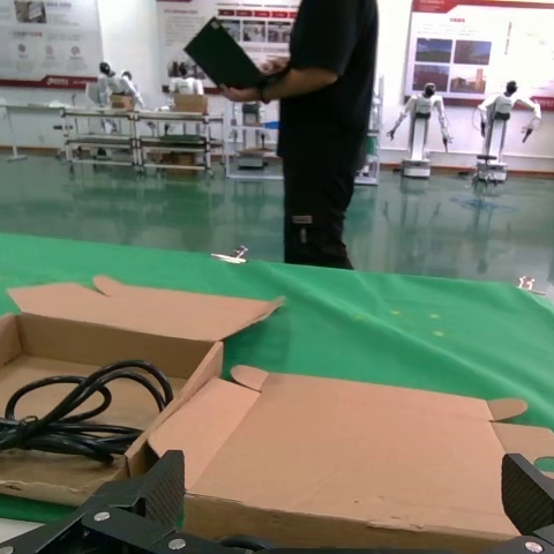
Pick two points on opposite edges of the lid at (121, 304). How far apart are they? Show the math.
True size ≈ 31.6 cm
Edge pixels: (9, 291), (259, 321)
Size in pixels = √((259 − 9)² + (321 − 291)²) = 252 px
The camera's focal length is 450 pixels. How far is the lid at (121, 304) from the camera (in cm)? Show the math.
Depth = focal length × true size / size in pixels = 450 × 31.6 / 252 = 56.4 cm
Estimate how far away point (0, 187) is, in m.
4.52
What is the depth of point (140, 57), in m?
5.97
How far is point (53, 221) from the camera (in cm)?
362.4
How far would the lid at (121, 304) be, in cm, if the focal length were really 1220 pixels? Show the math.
Depth = focal length × true size / size in pixels = 1220 × 31.6 / 252 = 153.0 cm
